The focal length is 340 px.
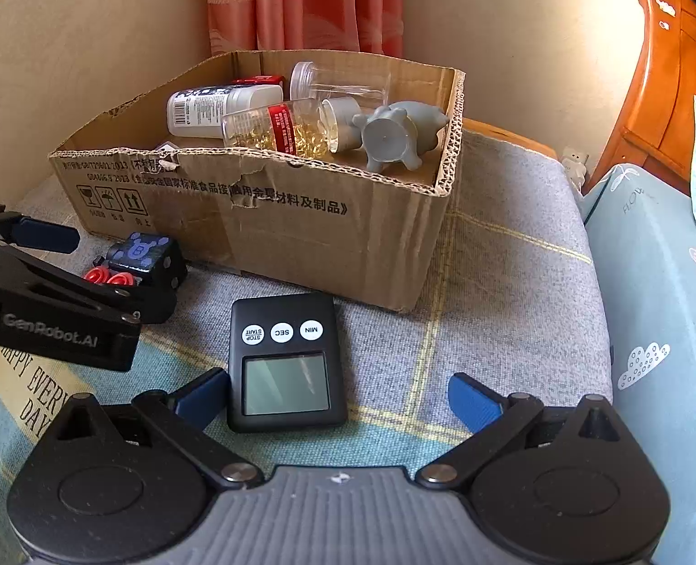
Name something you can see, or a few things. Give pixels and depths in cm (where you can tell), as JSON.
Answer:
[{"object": "capsule bottle", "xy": [278, 130], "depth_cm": 19.3}, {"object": "white bottle", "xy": [214, 109], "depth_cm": 22.0}, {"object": "clear jar", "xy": [337, 82]}, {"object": "black timer", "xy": [283, 361], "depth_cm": 14.7}]

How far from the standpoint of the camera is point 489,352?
16.3 centimetres

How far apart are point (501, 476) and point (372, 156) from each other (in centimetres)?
19.9

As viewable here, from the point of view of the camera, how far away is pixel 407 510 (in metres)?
0.046

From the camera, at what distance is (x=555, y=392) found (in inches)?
5.81

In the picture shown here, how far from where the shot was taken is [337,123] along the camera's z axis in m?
0.203

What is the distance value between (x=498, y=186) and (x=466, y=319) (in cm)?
14.8

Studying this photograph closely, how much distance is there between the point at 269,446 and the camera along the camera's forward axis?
0.130 m

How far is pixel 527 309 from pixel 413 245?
0.327 ft

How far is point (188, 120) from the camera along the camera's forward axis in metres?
0.229

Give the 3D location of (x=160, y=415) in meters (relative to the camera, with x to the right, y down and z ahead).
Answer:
(-0.047, 0.033, 0.071)

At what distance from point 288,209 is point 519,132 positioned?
1.043 m

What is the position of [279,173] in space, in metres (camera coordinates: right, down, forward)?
(-0.026, -0.042, 0.124)

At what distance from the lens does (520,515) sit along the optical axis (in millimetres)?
40

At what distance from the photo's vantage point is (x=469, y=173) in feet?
0.885

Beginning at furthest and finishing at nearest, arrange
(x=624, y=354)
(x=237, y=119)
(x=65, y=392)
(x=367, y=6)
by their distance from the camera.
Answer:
(x=367, y=6), (x=624, y=354), (x=237, y=119), (x=65, y=392)

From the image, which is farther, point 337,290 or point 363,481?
point 337,290

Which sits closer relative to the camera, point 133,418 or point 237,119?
point 133,418
